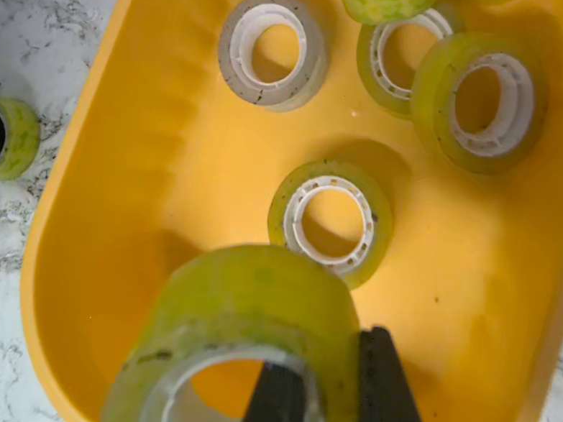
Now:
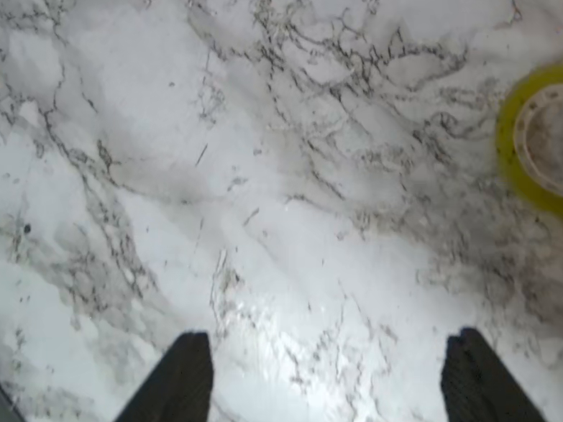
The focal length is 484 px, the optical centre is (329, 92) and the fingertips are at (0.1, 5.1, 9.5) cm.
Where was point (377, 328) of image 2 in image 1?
[8, 348]
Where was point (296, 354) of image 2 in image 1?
out of view
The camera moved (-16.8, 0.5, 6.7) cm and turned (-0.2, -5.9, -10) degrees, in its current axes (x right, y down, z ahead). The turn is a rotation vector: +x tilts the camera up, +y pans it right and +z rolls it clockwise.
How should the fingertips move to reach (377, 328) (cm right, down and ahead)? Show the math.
Same point in image 1: (8, 348)
Lens distortion: small
Without the rotation = (8, 348) rotated by (0.2, 5.9, 10) degrees = (40, 278)
Parallax in x = 40 − 377 = -337 px
Pixels from centre = 40 − 329 = -289 px
Depth = (focal length × move right − pixels from centre × move ahead) / parallax = (484 × (-16.8) − (-289) × 6.7) / (-337) = (-8131.2 − (-1936.3)) / (-337) = -6194.9 / (-337) = 18.4 cm
Right of the camera ≈ 1.8 cm
Down from the camera ≈ 8.4 cm
From the fingertips = (right, down, depth) − fingertips = (1.8, 8.4, 18.4) − (0.1, 5.1, 9.5) = (1.7, 3.3, 8.9) cm
Is that point where the fingertips would close? no
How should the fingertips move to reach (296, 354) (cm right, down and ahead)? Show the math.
Same point in image 1: out of view, so can't triangulate
Depth ≈ 19.0 cm
Right of the camera ≈ -1.3 cm
Down from the camera ≈ 9.6 cm
From the fingertips = (right, down, depth) − fingertips = (-1.3, 9.6, 19.0) − (0.1, 5.1, 9.5) = (-1.4, 4.5, 9.5) cm
Is that point where the fingertips would close? no
